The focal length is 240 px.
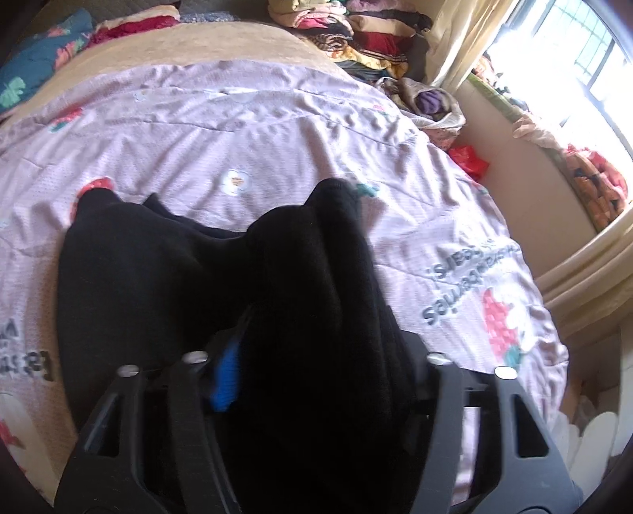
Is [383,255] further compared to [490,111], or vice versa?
[490,111]

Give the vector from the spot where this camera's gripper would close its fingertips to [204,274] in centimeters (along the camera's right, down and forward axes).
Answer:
(-6.5, -2.2, 0.2)

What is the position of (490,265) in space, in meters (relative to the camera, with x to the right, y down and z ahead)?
(0.216, 0.016, 0.245)

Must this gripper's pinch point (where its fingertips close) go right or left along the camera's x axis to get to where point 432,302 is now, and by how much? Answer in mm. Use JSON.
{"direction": "right", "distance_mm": 101}

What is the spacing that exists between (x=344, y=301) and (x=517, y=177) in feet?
4.789

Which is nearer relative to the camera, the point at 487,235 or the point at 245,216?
the point at 245,216

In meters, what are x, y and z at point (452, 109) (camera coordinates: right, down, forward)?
(0.731, -0.769, 0.996)

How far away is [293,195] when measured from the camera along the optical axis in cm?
20.9

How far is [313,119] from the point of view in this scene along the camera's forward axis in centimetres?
29.2

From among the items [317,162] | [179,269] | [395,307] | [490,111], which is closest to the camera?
[179,269]

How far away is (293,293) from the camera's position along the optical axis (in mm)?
99

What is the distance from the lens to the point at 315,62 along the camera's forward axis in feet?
1.689

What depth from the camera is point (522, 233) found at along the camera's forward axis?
3.295 ft

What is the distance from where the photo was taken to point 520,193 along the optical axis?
0.966 meters

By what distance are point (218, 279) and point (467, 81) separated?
5.503ft

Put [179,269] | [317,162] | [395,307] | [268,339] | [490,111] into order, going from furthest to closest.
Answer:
[490,111] > [317,162] > [395,307] > [179,269] > [268,339]

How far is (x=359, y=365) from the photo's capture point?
0.251 ft

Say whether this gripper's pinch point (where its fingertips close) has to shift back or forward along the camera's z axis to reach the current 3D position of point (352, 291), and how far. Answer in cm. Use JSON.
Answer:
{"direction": "back", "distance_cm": 3.7}

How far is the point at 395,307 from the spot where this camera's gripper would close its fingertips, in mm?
77

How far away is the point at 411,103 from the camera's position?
99.2cm

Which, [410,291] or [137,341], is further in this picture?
[410,291]

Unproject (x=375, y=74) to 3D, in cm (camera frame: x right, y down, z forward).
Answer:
(34.0, -102.1, 109.9)

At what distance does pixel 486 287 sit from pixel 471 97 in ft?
4.769

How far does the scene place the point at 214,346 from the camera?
0.081 metres

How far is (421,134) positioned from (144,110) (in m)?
0.462

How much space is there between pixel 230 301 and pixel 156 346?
0.052 meters

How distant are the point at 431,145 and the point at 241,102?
32.2 centimetres
